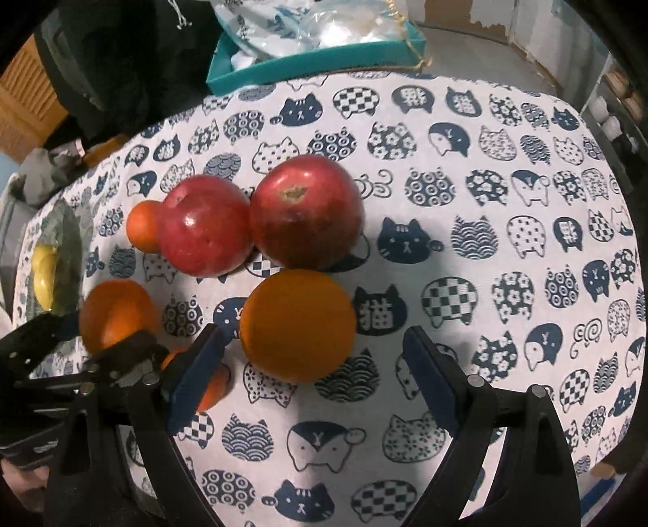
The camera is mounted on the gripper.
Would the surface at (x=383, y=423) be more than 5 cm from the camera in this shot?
Yes.
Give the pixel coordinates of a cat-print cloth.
(x=506, y=243)
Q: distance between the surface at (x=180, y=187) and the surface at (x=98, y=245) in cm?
About 15.9 cm, straight-line.
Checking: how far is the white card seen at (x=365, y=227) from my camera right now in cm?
This image doesn't seem to have a white card in it.
